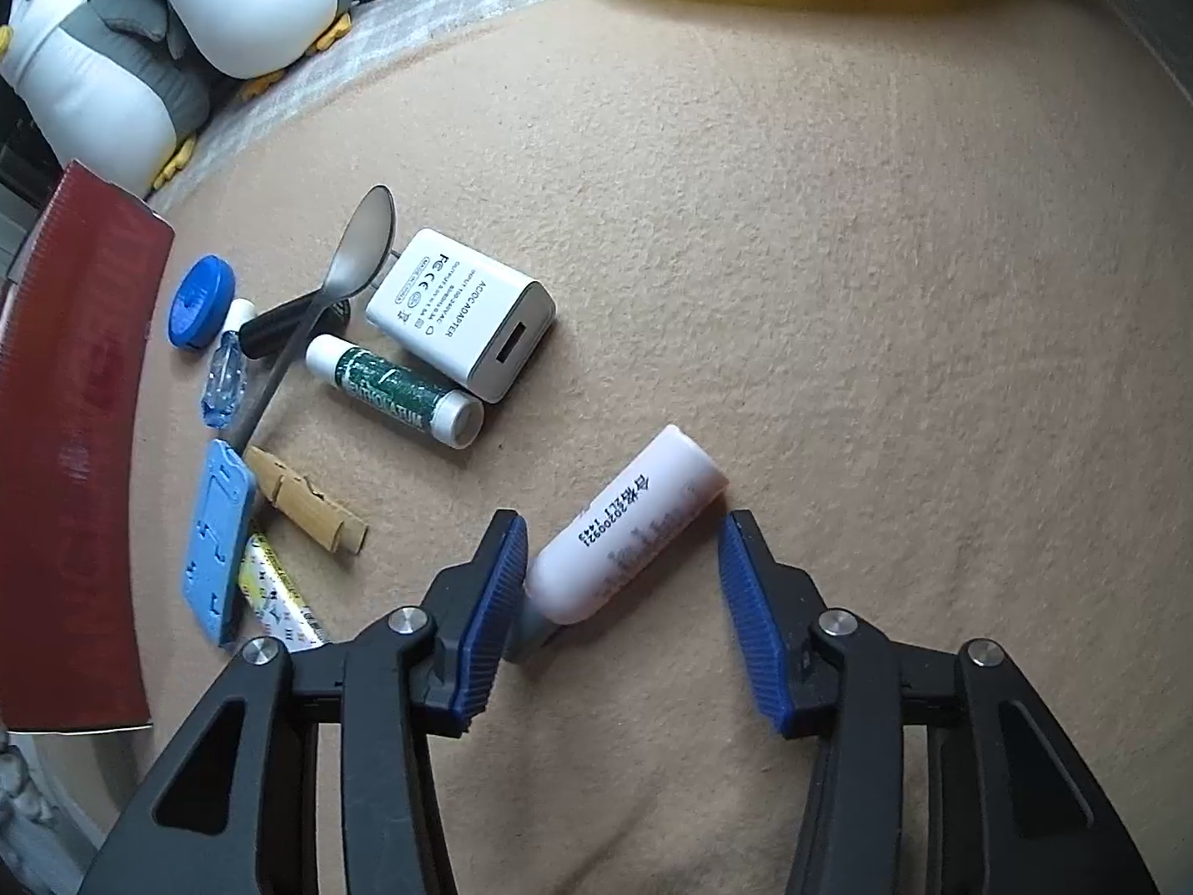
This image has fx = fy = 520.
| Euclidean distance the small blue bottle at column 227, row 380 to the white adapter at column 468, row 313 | 11.8 centimetres. |
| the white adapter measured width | 3.5 centimetres. |
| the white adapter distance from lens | 13.8 centimetres. |
